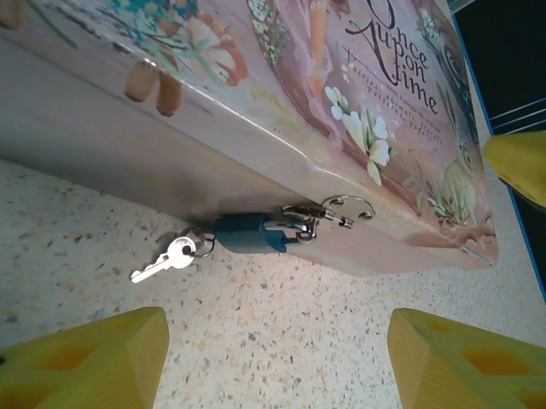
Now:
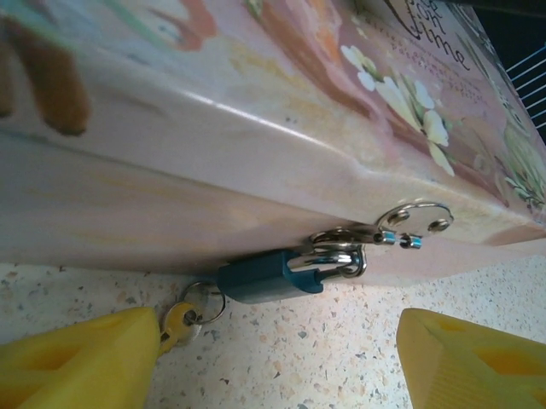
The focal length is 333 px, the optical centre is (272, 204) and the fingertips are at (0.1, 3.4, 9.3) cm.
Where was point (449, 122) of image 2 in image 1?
[395, 150]
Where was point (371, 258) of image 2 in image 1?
[322, 233]
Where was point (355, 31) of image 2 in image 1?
[341, 76]
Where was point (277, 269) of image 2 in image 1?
[256, 226]
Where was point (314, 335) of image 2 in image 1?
[272, 288]
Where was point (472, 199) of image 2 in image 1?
[389, 203]
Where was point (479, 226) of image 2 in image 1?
[397, 224]
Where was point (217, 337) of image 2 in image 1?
[200, 270]
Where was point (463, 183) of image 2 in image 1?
[386, 192]
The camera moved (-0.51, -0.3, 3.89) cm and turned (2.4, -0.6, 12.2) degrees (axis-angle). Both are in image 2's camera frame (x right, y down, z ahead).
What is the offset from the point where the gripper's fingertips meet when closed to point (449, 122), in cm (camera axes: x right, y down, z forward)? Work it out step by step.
Same point in image 1: (395, 150)
Lens distortion: small
With the camera's turn undone = (395, 150) rotated by (-2.4, 0.6, -12.2) degrees = (385, 139)
Parallax in x = 385 - 449 = -64 px
Pixels from centre = 385 - 272 = 113 px
Depth = (focal length * move right - pixels from centre * move ahead) / parallax = (333 * (-0.51) - 113 * 3.89) / (-64) = (-169.83 - 439.57) / (-64) = -609.4 / (-64) = 9.5 cm
Right of the camera = (x - centre x) * depth / focal length = (449 - 272) * 9.5 / 333 = 5.0 cm
Down from the camera = (y - centre y) * depth / focal length = (122 - 204) * 9.5 / 333 = -2.3 cm
From the fingertips = (right, down, depth) - fingertips = (5.0, -2.3, 9.5) - (0.1, 3.4, 9.3) = (4.9, -5.7, 0.2) cm
Between the fingers? no
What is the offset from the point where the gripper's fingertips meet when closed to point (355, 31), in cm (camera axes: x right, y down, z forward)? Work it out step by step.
Same point in image 1: (341, 76)
Lens distortion: small
With the camera's turn undone = (341, 76) rotated by (-2.4, 0.6, -12.2) degrees = (317, 80)
Parallax in y = 80 - 31 = 49 px
Pixels from centre = 80 - 204 = -124 px
Depth = (focal length * move down - pixels from centre * move ahead) / parallax = (333 * (-0.3) - (-124) * 3.89) / 49 = (-99.9 - (-482.36)) / 49 = 382.46 / 49 = 7.8 cm
Right of the camera = (x - centre x) * depth / focal length = (355 - 272) * 7.8 / 333 = 1.9 cm
Down from the camera = (y - centre y) * depth / focal length = (31 - 204) * 7.8 / 333 = -4.1 cm
From the fingertips = (right, down, depth) - fingertips = (1.9, -4.1, 7.8) - (0.1, 3.4, 9.3) = (1.8, -7.5, -1.5) cm
Between the fingers? no
